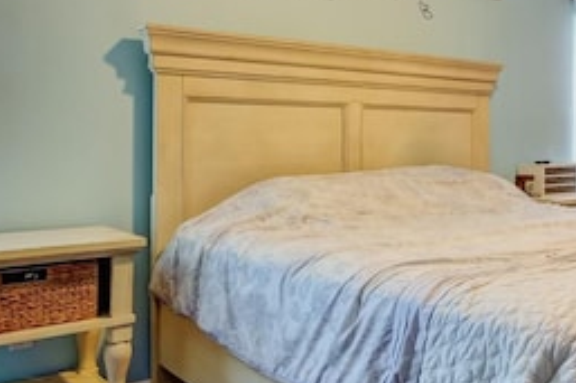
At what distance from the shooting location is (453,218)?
2575 mm

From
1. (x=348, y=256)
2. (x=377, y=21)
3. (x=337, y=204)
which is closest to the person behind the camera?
(x=348, y=256)

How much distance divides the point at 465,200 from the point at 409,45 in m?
0.96

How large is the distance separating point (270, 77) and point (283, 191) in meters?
0.55

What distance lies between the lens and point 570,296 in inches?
51.1

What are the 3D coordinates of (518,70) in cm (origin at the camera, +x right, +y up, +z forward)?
(135, 71, 387)

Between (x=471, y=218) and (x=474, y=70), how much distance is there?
1148mm

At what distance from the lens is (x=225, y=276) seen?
2181 mm

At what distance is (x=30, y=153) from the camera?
8.19ft

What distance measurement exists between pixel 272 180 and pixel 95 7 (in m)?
0.89

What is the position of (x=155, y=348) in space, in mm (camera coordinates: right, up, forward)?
(-463, -558, 2688)

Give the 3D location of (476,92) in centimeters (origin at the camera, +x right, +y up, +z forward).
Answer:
(99, 51, 348)

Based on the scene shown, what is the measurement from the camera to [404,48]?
133 inches

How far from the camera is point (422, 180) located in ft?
9.45

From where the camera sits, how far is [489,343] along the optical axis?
4.15 ft

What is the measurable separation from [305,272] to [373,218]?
2.50ft

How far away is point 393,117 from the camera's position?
319 centimetres

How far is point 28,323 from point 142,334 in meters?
0.67

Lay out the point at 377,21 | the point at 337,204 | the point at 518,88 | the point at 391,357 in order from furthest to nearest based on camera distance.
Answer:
1. the point at 518,88
2. the point at 377,21
3. the point at 337,204
4. the point at 391,357

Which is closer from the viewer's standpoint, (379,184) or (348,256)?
(348,256)

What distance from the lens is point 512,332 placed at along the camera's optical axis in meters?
1.23

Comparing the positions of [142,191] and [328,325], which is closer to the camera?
[328,325]

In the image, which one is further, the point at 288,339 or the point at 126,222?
the point at 126,222
